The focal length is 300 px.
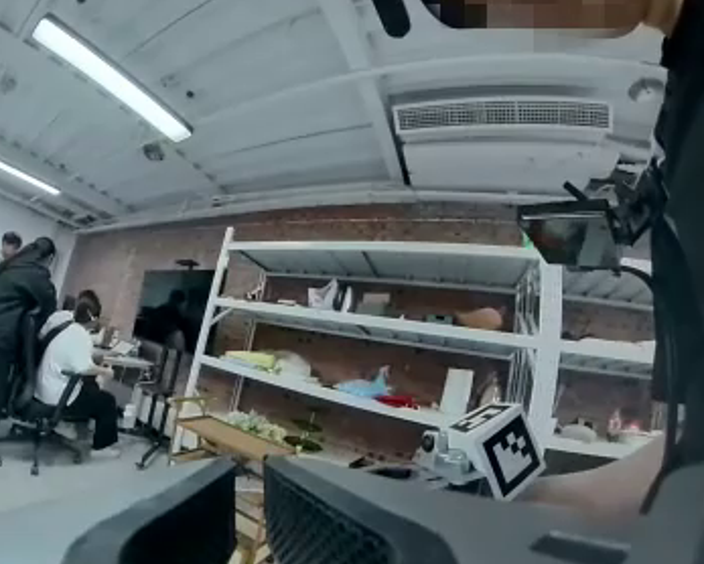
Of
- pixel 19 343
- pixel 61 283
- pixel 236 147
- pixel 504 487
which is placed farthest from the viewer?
pixel 61 283

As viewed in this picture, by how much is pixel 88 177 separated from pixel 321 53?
3538mm

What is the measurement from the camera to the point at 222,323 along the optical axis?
263.4 centimetres

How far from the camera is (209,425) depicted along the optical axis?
1502 mm

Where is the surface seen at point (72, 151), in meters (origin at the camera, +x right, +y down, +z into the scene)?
(-3.082, -1.657, 2.435)

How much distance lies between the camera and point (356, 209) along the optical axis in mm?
2658

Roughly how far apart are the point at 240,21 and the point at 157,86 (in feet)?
2.971

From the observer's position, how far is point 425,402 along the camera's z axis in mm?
2047

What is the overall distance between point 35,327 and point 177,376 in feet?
4.793

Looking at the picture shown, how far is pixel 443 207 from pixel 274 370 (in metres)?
1.754

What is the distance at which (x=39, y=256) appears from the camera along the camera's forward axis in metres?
1.279

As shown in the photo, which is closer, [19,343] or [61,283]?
[19,343]

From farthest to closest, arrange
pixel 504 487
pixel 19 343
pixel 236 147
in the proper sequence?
pixel 236 147 > pixel 19 343 > pixel 504 487

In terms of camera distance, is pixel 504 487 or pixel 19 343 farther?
pixel 19 343

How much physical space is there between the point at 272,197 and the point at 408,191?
1253 mm

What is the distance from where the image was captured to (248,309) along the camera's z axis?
1.923 metres

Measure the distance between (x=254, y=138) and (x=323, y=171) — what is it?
0.714 m

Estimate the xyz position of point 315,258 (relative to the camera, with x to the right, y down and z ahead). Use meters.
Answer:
(-0.244, -0.162, 2.119)

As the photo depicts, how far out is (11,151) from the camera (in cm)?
208.0

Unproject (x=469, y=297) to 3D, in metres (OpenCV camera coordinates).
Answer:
(0.810, 0.097, 2.181)

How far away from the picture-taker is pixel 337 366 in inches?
89.70

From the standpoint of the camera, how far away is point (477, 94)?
1.877 m

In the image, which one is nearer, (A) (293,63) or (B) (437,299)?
(A) (293,63)
